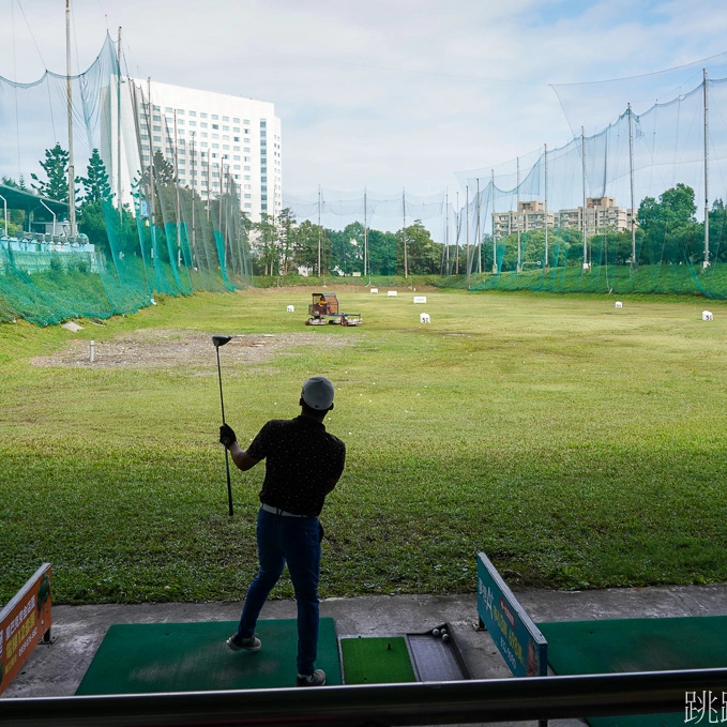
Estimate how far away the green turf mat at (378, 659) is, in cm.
361.0
